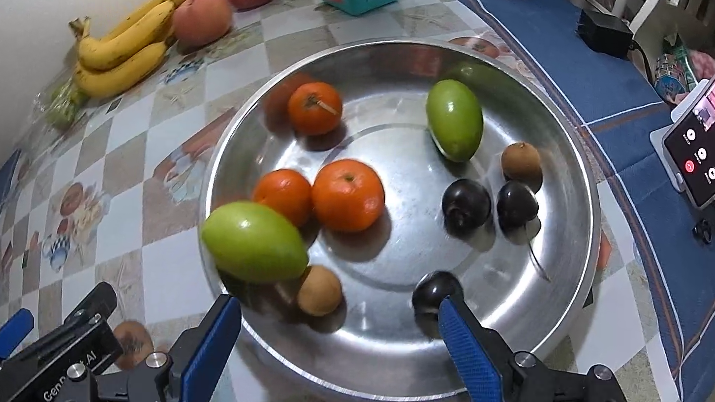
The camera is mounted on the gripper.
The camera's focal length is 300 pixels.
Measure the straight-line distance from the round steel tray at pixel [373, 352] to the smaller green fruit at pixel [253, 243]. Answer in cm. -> 8.2 cm.
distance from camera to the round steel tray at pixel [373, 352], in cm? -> 14.5 cm.
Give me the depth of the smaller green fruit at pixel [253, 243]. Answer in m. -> 0.132 m.
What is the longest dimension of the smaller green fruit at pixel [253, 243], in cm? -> 5.4 cm.
